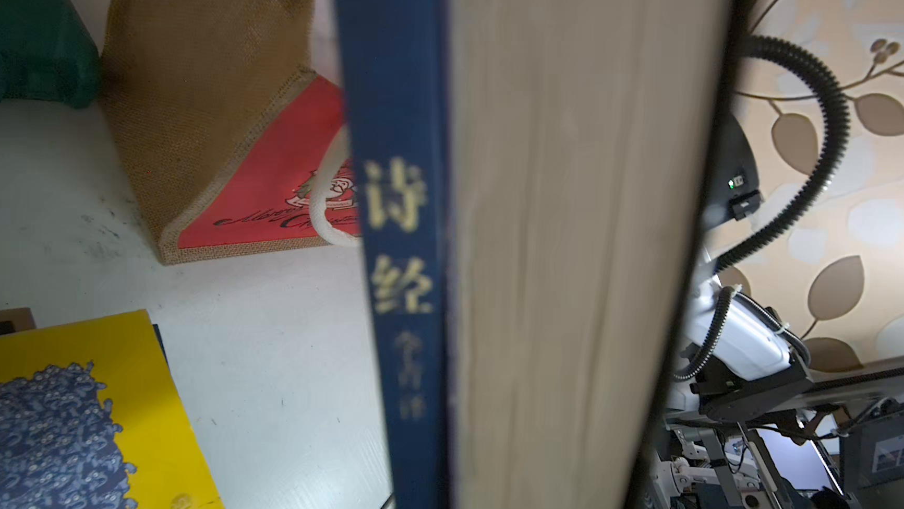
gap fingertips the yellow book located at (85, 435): 8.0 in.
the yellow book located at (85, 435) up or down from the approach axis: Down.
